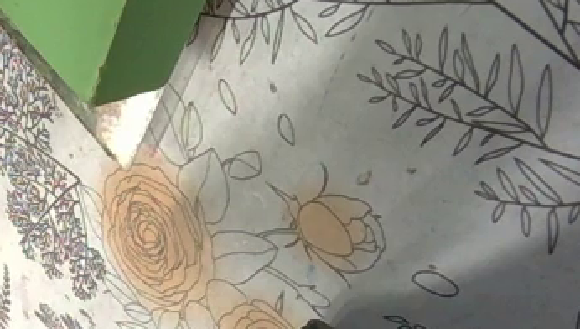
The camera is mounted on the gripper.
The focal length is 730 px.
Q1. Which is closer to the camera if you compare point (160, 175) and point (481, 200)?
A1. point (481, 200)

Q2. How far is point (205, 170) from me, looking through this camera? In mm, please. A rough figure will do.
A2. 162 mm

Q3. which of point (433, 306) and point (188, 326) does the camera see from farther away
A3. point (188, 326)

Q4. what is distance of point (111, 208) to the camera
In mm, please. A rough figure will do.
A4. 187 mm

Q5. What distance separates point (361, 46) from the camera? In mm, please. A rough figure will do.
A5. 130 mm

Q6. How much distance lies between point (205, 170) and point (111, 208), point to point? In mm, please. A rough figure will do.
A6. 39 mm

